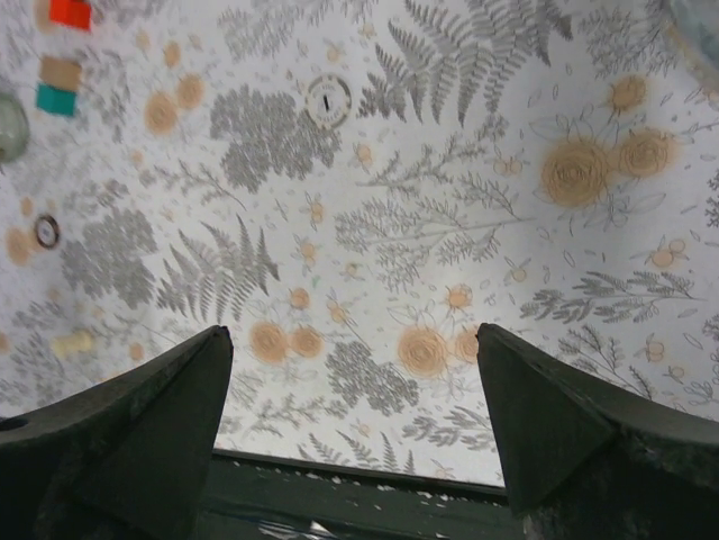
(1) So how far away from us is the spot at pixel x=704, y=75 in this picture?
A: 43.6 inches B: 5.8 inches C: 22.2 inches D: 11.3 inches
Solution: D
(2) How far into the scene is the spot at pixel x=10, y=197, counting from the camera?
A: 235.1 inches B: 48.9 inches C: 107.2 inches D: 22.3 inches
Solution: D
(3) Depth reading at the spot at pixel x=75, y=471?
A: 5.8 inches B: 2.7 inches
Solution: B
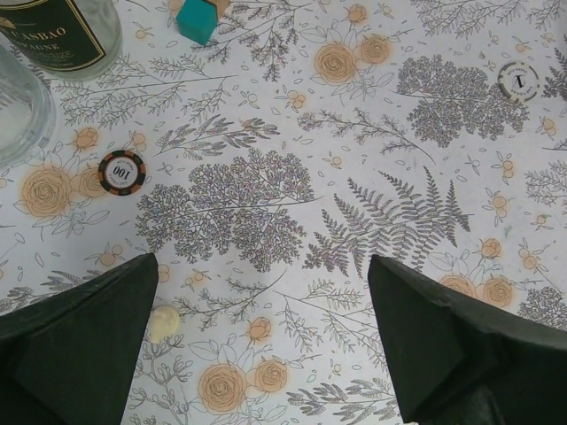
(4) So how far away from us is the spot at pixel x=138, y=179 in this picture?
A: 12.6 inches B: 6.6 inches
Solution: A
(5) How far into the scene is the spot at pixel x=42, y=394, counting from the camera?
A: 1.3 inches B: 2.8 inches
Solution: B
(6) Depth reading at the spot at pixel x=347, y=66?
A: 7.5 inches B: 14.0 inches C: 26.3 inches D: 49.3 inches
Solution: B
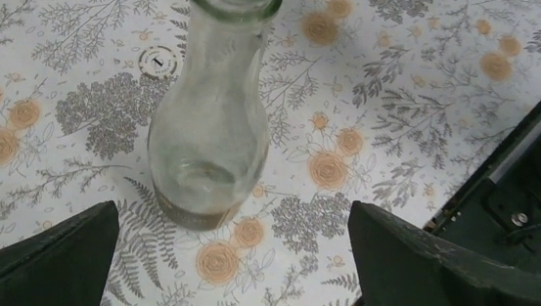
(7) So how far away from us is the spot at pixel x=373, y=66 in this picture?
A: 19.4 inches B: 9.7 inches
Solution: A
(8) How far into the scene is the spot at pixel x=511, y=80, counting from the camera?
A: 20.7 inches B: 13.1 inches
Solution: A
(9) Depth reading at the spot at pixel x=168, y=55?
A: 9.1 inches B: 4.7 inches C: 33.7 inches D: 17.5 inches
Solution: D
